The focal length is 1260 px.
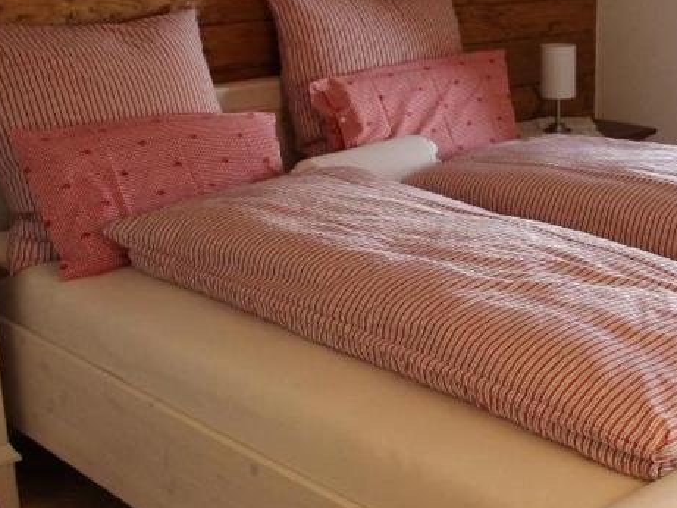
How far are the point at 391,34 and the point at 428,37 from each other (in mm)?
137

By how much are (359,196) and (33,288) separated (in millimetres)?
712

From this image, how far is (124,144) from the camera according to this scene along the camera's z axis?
9.29 feet

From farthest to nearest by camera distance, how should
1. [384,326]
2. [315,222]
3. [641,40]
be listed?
[641,40], [315,222], [384,326]

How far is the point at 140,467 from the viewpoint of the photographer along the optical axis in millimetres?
2483

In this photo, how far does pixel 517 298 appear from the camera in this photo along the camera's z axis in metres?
2.07

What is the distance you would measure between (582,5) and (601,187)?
5.75 feet

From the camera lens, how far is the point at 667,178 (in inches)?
109

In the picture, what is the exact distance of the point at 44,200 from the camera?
2738mm

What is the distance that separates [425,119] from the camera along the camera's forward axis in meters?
3.43

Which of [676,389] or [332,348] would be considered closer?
[676,389]

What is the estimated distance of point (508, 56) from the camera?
4.15 metres

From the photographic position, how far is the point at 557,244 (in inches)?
93.0

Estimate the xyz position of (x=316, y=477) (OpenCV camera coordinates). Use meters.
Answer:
(-0.03, 0.36, 2.03)

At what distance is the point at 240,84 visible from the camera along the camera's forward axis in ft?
11.2

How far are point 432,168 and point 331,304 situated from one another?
3.44 ft

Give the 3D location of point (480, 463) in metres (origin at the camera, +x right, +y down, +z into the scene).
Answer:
(0.20, 0.30, 1.79)

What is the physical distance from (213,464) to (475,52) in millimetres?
1984

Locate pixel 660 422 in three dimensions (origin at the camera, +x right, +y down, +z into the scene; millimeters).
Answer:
(440, 231, 1698)

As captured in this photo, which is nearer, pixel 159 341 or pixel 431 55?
pixel 159 341

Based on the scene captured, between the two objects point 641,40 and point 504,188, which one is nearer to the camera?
point 504,188

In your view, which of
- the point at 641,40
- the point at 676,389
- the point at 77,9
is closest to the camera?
the point at 676,389

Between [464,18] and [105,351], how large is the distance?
1.94 m
